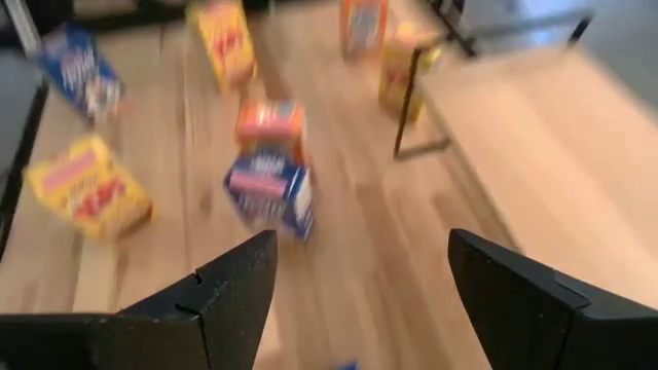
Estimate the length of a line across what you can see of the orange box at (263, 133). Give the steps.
True span ≈ 7.3 cm
Edge pixels: (235, 133), (304, 133)
Span in the image = 304 - 235 = 69 px
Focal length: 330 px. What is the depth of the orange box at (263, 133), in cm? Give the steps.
Distance = focal length · true span / span in the image = 330 · 7.3 / 69 = 34.9 cm
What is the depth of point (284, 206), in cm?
32.1
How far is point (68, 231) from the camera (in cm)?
42.6
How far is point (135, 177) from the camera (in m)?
0.47
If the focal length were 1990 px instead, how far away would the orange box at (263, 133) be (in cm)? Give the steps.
Distance = focal length · true span / span in the image = 1990 · 7.3 / 69 = 210.5 cm
